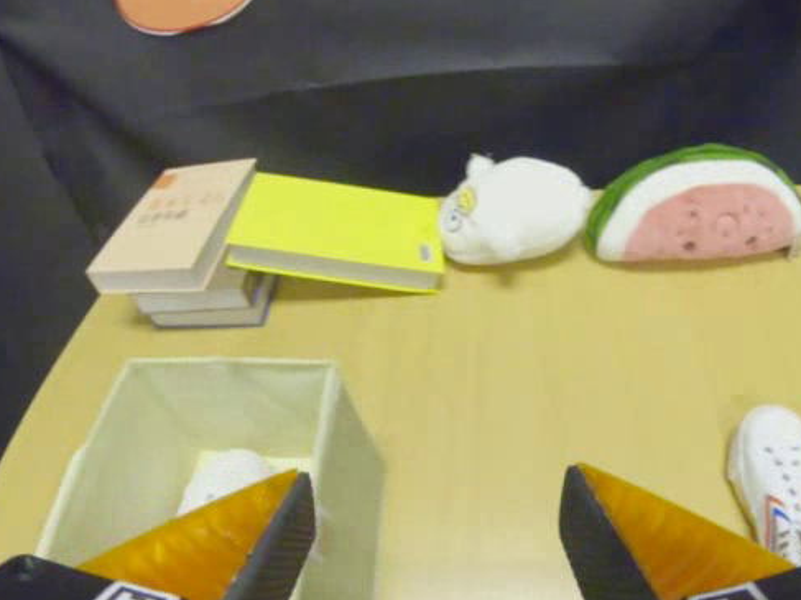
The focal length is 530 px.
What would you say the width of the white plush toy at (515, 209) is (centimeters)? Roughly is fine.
18 cm
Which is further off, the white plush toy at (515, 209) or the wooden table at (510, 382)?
The white plush toy
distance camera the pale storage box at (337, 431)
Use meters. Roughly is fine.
0.33 m
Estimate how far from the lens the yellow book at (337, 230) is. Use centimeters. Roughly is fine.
61 cm
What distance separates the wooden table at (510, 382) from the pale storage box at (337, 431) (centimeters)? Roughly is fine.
23 cm
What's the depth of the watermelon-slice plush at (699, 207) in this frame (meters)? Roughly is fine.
0.58 m
